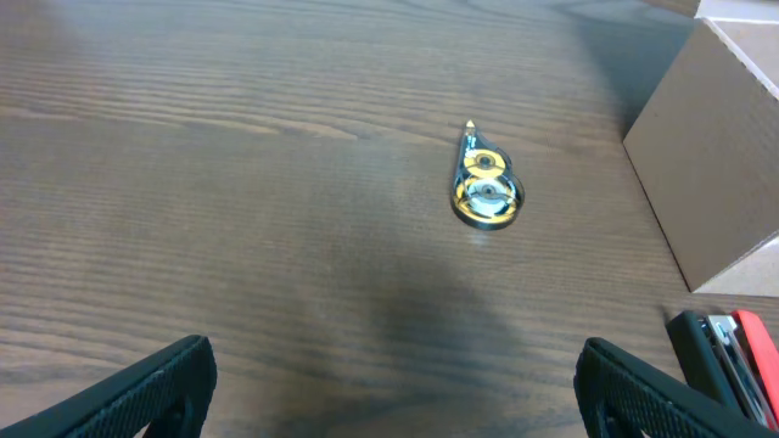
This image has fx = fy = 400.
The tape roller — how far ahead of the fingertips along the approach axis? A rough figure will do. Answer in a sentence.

The approach-axis offset between the TCP and the tape roller is 169 mm.

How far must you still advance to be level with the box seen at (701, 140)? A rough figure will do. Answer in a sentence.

The forward distance from the fingertips along the gripper's axis to the box seen at (701, 140) is 153 mm.

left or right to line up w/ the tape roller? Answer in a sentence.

Compared with the jaws, the tape roller is off to the right.

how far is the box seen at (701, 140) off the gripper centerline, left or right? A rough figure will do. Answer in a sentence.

The left/right gap between the gripper fingers and the box seen at (701, 140) measures 179 mm right.

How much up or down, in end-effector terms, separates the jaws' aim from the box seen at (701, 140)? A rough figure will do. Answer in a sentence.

The vertical component of the box seen at (701, 140)'s offset from the gripper axis, in the wrist image, is 14 mm up.

